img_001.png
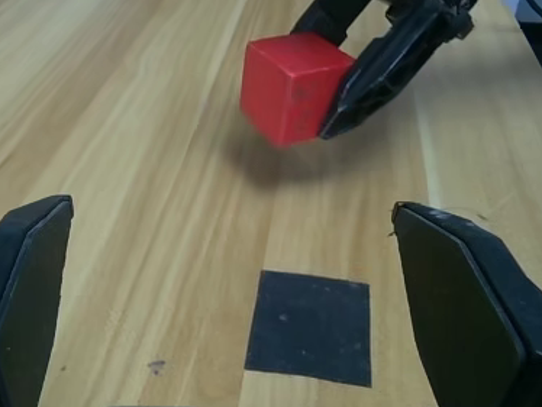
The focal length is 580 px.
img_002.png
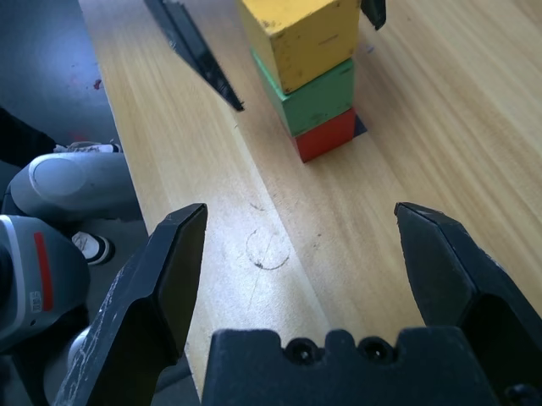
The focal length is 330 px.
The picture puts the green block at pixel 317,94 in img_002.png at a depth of 16.7cm.
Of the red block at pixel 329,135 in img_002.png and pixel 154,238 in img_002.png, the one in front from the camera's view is pixel 154,238 in img_002.png.
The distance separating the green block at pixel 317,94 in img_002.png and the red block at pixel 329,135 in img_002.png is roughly 4.8cm.
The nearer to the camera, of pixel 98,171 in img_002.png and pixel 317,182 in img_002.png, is pixel 317,182 in img_002.png.
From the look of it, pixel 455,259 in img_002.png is 8.5cm from the camera.
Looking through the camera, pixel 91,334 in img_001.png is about 24.0cm away.
